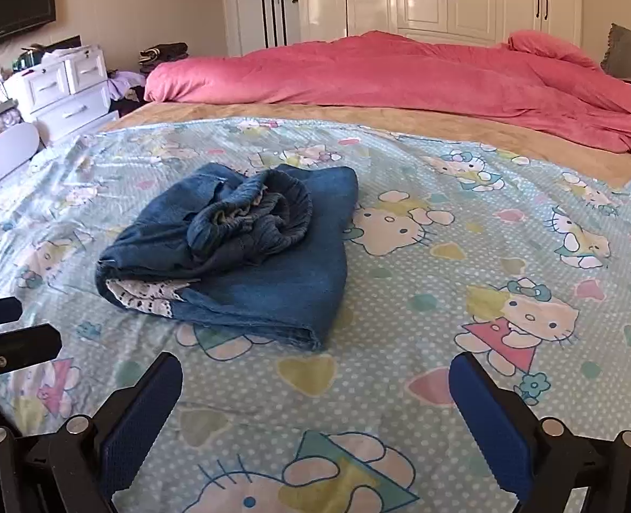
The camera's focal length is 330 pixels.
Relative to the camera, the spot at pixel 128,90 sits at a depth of 1473 millimetres.
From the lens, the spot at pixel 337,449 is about 150 millimetres away.
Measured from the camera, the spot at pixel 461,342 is 196 millimetres away.
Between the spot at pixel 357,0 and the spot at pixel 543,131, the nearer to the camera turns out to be the spot at pixel 543,131.
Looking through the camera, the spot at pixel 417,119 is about 617 millimetres away.
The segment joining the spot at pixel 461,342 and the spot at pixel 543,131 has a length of 749 millimetres.
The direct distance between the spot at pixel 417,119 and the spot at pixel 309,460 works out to 646 millimetres.
